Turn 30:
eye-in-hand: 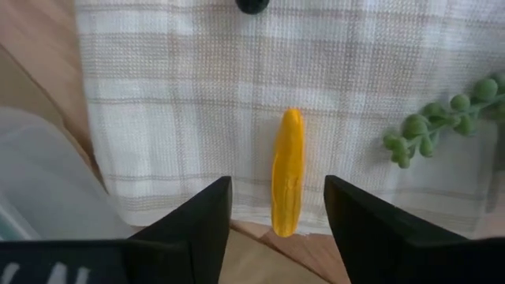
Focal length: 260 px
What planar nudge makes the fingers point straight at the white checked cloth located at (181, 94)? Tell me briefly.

Slide 0.044 meters to the left and 0.036 meters up.

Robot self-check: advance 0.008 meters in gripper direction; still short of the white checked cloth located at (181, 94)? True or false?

True

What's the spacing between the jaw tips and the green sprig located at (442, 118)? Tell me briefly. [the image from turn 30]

0.077 meters in a straight line.

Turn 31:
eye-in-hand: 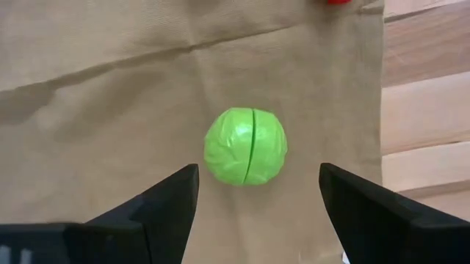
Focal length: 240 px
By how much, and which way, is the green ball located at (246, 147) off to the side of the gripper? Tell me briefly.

0.007 meters to the left or so.

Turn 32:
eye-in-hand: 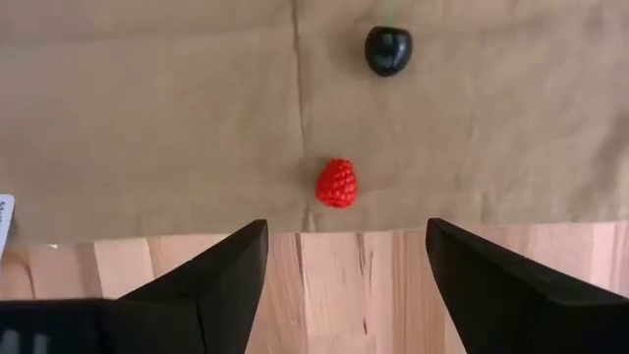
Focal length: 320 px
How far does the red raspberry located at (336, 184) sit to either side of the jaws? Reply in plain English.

0.002 meters to the left to line up with the red raspberry located at (336, 184).

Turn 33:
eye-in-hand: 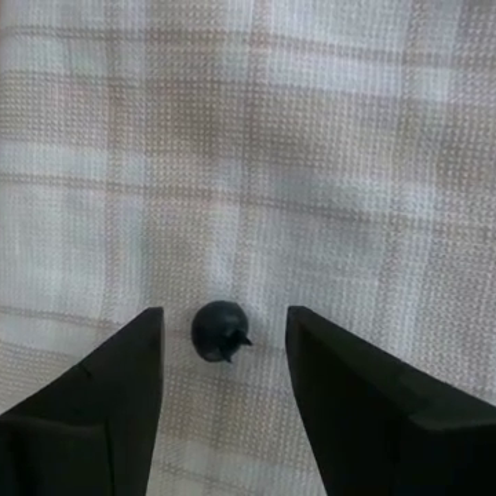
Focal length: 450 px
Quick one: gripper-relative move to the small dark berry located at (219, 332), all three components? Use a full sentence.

Move the gripper 0.003 meters to the left, 0.003 meters down and 0.002 meters forward.

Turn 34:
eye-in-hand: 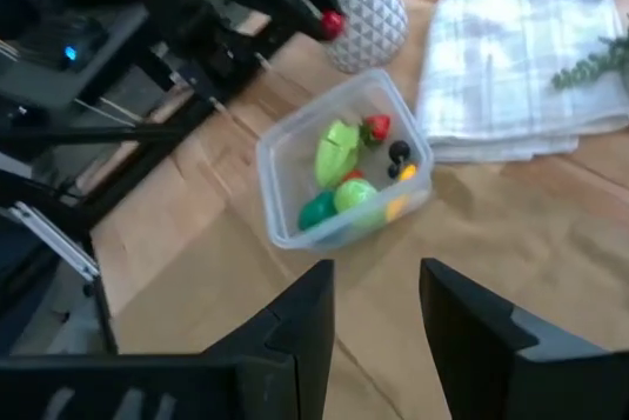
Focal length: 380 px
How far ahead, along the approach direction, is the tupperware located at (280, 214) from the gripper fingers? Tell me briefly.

0.267 meters more.

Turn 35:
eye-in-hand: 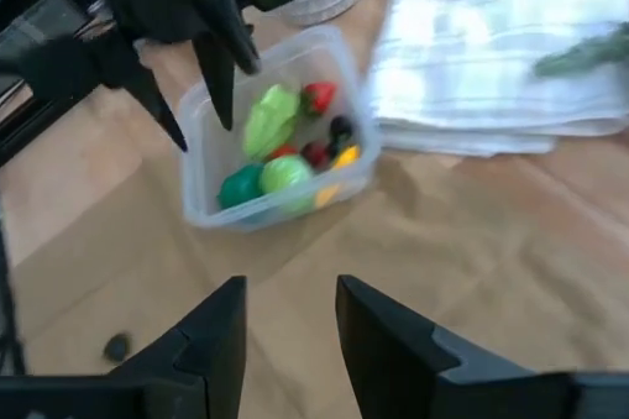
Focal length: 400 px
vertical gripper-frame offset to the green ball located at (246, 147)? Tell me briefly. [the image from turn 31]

A correction of 0.003 meters up.

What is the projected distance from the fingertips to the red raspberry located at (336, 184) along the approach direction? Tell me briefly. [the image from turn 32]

0.066 meters forward.

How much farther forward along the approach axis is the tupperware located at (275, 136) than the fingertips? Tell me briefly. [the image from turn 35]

Approx. 0.296 meters.

